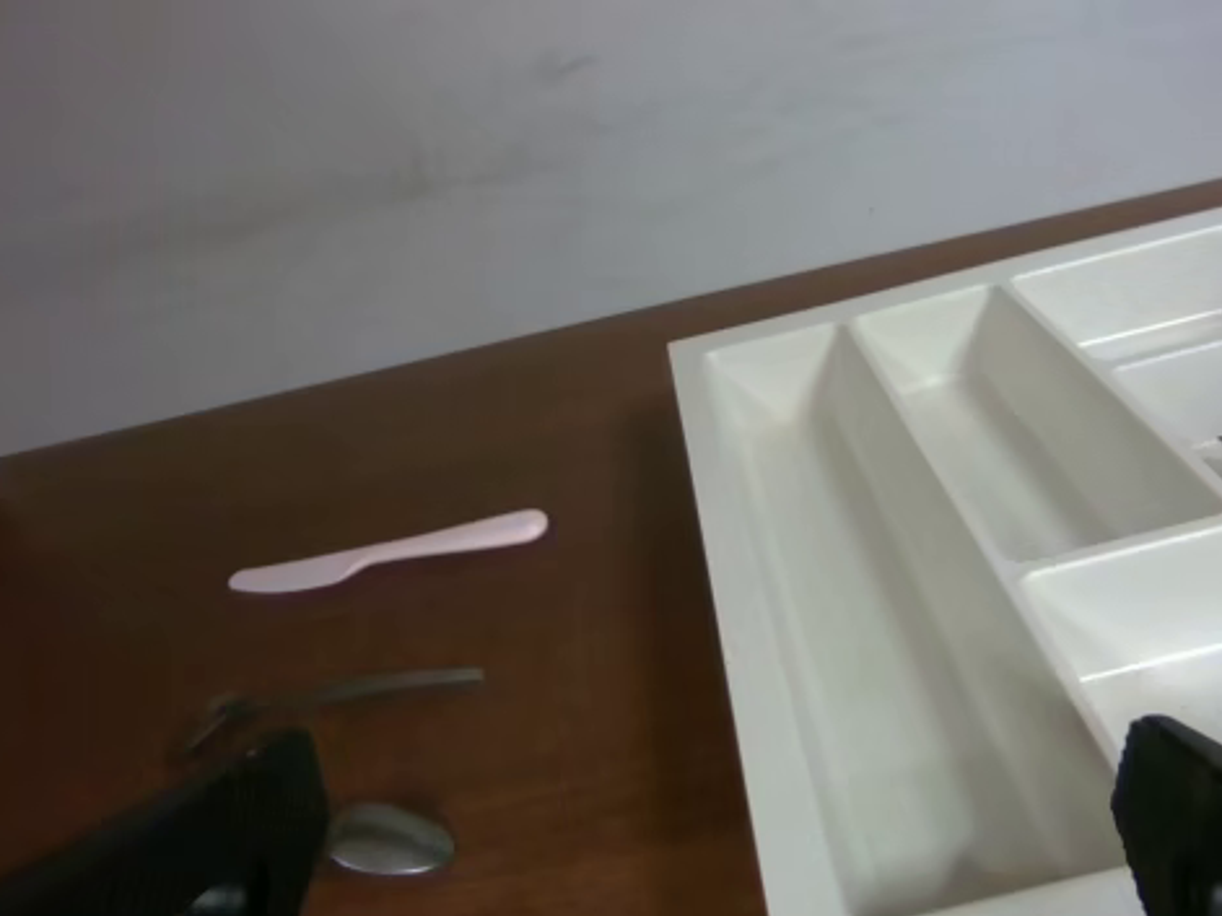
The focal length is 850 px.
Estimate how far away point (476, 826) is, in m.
0.29
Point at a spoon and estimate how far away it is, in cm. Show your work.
Pixel: (387, 842)
Opposite edges: (388, 873), (397, 807)
Apparent span = sqrt((397 - 388)^2 + (873 - 807)^2) = 67 px
True span: about 2.1 cm
Distance = focal length * true span / apparent span = 850 * 2.1 / 67 = 26.6 cm
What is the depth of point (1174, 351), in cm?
35.5
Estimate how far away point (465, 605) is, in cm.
38.2
